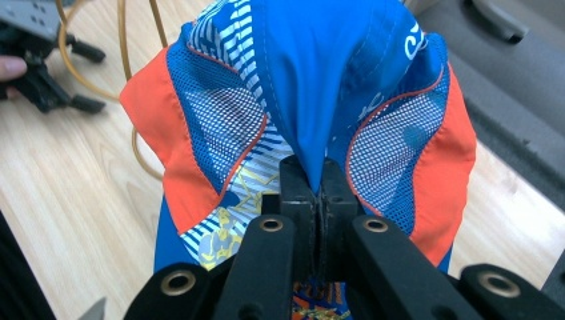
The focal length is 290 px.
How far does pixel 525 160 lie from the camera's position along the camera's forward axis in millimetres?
1227

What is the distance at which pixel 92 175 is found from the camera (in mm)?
377

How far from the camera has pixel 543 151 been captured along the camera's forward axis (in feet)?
4.131

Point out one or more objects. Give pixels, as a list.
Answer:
- yellow wire cap-shaped stand (135, 142)

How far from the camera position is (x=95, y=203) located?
14.25 inches

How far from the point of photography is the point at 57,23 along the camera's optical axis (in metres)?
0.346

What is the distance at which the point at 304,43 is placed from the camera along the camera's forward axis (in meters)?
0.095

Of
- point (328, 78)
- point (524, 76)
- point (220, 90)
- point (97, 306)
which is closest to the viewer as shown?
point (328, 78)

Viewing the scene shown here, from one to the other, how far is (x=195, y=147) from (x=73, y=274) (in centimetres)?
31.1

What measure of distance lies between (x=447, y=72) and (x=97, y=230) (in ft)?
1.280

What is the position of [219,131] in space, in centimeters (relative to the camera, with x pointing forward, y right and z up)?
(12.2, -2.6, 1.2)

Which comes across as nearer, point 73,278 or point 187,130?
point 187,130

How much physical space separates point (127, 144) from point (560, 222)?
0.647 metres

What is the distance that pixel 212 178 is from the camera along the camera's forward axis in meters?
0.126

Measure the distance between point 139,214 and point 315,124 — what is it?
33.9cm

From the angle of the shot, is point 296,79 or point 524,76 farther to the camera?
point 524,76

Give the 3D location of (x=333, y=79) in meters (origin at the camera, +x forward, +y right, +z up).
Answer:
(0.092, 0.017, 0.026)

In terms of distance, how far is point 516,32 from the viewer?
150.2cm
